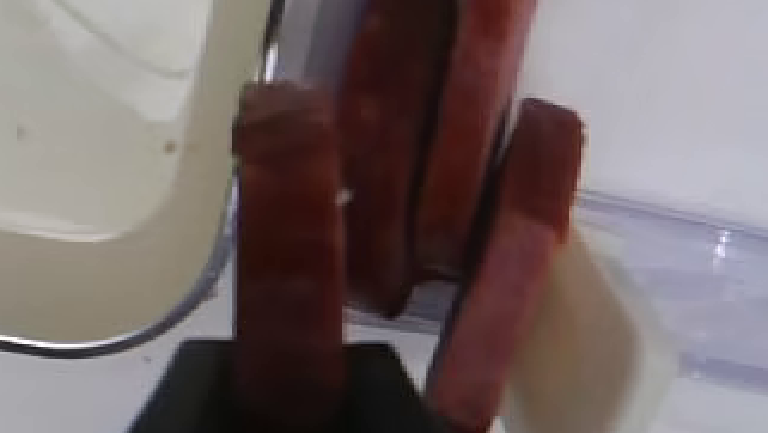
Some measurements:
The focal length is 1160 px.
How long is the thin round reddish-brown meat patties in reality? Measure in centimetres. Roughly is fine. Just the number. -> 3
